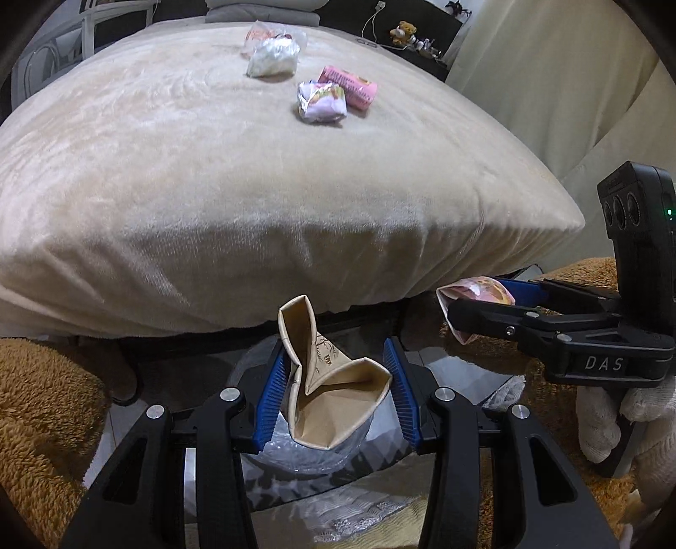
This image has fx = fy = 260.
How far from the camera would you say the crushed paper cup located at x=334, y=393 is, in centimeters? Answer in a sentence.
Measured from the camera, the crushed paper cup located at x=334, y=393 is 11.6 centimeters away.
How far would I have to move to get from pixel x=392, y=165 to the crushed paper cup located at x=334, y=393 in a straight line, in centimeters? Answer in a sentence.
distance from pixel x=392, y=165 to the crushed paper cup located at x=334, y=393 is roughly 18.9 centimeters
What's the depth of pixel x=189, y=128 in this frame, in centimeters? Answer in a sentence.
The estimated depth of pixel x=189, y=128 from the camera is 15.6 centimeters.
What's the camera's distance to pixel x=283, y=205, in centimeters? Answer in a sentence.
The camera sees pixel x=283, y=205 at a depth of 16.4 centimeters.
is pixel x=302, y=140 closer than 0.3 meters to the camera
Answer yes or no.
yes
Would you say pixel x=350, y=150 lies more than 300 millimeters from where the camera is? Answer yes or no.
no
